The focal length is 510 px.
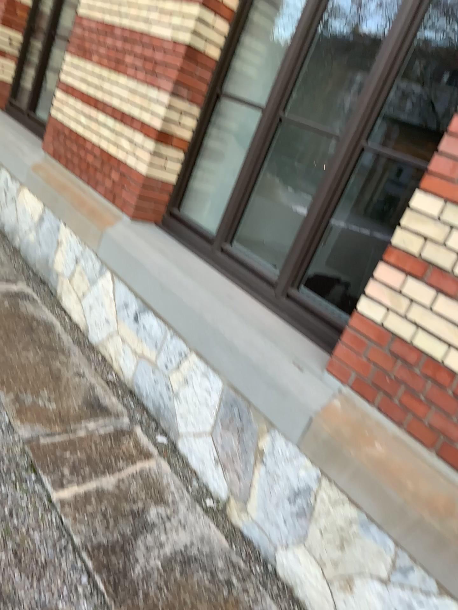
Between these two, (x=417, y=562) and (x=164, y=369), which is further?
(x=164, y=369)

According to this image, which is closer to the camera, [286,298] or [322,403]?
[322,403]

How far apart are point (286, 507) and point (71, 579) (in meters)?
0.86

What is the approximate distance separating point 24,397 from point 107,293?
35.8 inches

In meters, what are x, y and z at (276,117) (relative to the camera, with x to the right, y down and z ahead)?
(0.26, -0.97, 2.71)

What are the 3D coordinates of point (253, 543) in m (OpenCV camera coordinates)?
(0.11, 1.05, 2.18)

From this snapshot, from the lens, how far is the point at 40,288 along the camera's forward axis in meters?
3.73

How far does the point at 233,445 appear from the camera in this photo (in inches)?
91.8

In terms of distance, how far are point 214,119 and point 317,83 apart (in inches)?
69.0

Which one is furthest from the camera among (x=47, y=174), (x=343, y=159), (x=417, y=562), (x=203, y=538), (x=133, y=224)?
(x=47, y=174)

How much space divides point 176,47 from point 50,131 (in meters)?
1.68

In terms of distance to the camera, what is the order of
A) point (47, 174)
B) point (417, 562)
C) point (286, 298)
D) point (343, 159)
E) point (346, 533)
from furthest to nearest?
1. point (47, 174)
2. point (286, 298)
3. point (343, 159)
4. point (346, 533)
5. point (417, 562)

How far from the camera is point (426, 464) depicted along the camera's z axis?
1.76 m

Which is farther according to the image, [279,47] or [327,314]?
[279,47]

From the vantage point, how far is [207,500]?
2.35 meters

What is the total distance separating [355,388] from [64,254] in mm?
2443

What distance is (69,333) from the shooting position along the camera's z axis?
10.8 feet

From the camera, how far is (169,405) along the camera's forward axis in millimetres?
2688

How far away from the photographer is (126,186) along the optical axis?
3.28 metres

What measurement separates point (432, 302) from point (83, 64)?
3.23 metres

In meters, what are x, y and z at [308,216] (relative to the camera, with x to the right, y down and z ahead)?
(0.39, -0.40, 2.50)

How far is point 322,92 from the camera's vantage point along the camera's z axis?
182 inches

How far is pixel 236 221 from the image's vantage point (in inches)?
116
